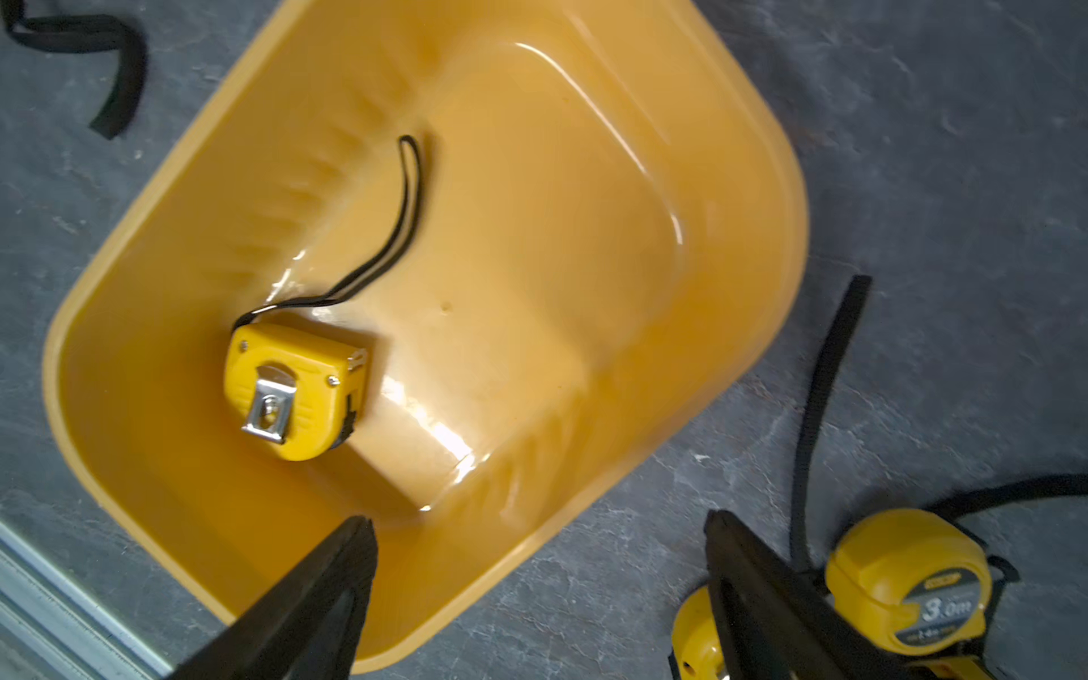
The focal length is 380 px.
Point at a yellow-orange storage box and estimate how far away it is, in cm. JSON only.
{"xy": [530, 236], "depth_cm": 17.4}
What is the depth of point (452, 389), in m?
0.188
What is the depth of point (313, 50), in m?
0.121
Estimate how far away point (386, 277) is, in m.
0.181
